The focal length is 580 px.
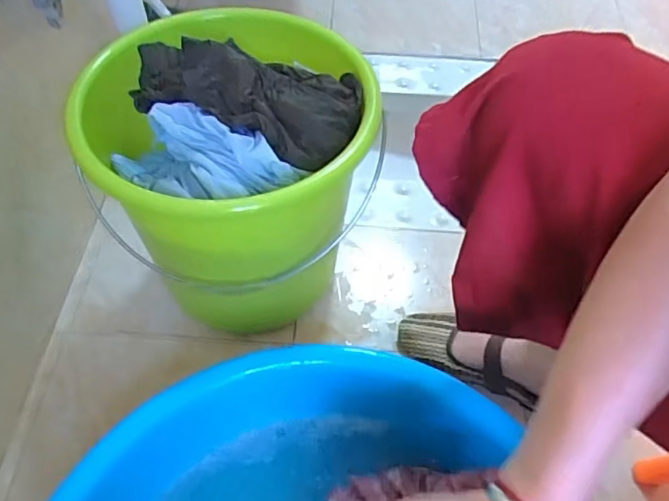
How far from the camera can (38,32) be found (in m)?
0.670

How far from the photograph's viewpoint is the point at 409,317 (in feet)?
2.545

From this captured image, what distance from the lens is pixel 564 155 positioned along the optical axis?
1.212ft

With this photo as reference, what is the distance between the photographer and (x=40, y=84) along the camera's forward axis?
69.2 centimetres

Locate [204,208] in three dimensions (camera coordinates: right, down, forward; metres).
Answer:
(-0.115, -0.037, 0.515)

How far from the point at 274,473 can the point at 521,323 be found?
11.87 inches

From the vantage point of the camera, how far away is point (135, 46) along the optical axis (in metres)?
0.649

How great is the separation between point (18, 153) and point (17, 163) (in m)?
0.013

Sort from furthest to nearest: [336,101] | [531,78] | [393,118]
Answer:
[393,118] > [336,101] > [531,78]

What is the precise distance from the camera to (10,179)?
66.5 cm

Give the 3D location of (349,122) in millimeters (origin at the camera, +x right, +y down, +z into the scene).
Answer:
(15, -132, 599)

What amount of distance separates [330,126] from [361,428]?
316 mm

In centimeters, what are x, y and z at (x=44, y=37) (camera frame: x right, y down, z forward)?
(-33.9, -24.9, 68.1)

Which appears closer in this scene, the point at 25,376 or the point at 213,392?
the point at 213,392

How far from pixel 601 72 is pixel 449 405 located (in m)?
0.332

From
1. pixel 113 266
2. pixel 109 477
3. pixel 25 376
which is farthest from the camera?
pixel 113 266

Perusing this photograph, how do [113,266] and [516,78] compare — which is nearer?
[516,78]

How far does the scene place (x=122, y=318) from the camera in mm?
775

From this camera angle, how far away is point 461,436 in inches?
21.92

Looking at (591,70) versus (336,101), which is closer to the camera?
(591,70)

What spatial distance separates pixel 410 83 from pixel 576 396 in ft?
2.783

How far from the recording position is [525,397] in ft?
2.221

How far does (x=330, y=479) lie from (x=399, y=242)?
39.7 cm
